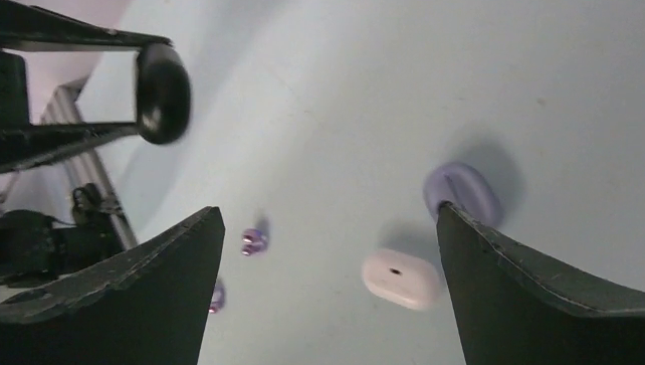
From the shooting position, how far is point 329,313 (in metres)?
0.41

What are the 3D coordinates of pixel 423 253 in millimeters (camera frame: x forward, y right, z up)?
(354, 83, -58)

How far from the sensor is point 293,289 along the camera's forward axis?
431 millimetres

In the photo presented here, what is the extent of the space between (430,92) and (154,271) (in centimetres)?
30.6

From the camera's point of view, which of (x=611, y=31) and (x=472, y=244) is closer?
(x=472, y=244)

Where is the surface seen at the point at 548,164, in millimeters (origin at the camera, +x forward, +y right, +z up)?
(302, 161, 13)

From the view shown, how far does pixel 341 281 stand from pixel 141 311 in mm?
324

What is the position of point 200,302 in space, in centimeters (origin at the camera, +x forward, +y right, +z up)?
(12.5, -3.5, -3.4)

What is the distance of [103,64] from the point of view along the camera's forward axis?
0.67 meters

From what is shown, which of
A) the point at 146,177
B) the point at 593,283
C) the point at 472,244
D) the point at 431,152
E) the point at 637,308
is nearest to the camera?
the point at 637,308

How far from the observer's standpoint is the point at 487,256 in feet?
0.34

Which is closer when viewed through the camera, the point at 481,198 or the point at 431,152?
the point at 481,198

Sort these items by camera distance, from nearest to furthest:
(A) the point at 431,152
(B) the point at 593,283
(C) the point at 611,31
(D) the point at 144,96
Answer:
(B) the point at 593,283
(D) the point at 144,96
(C) the point at 611,31
(A) the point at 431,152

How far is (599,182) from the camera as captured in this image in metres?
0.28

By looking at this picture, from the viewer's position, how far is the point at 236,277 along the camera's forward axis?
1.564ft

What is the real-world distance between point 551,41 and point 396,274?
208 millimetres

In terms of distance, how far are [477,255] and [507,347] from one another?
0.02m

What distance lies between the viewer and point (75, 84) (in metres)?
0.76

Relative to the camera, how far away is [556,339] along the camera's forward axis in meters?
0.07

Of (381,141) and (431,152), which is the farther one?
(381,141)

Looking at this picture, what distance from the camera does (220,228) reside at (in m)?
0.15

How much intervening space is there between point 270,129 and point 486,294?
0.38 metres

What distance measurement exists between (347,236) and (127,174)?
371 mm
